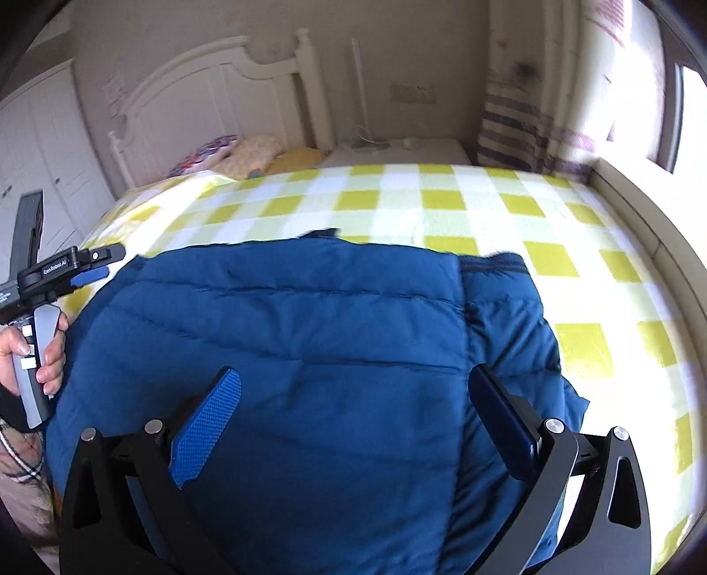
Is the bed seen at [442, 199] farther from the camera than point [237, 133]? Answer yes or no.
no
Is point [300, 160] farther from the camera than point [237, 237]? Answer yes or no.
yes
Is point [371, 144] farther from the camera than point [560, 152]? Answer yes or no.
yes
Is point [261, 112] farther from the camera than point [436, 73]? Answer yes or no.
yes
